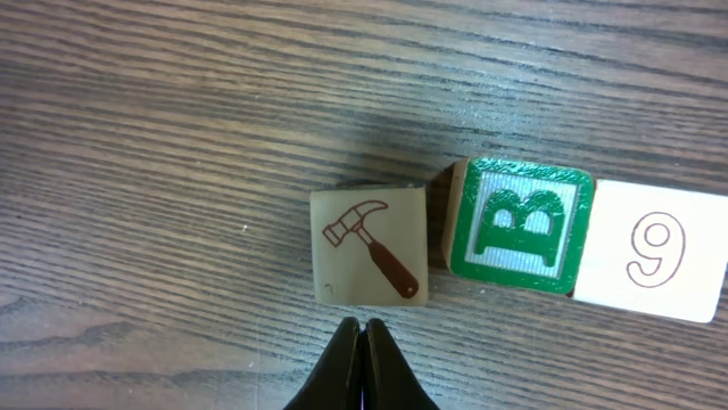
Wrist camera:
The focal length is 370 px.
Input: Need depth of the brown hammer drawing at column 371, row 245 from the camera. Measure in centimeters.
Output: 9.3 cm from the camera.
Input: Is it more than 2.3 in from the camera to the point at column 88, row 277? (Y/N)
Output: Y
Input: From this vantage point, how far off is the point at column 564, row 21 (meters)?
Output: Roughly 0.109 m.
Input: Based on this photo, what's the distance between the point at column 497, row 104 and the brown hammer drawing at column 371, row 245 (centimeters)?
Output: I get 6.1 cm.
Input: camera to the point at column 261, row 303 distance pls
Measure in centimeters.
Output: Maybe 13.2 cm.
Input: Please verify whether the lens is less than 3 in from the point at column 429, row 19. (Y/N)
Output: N
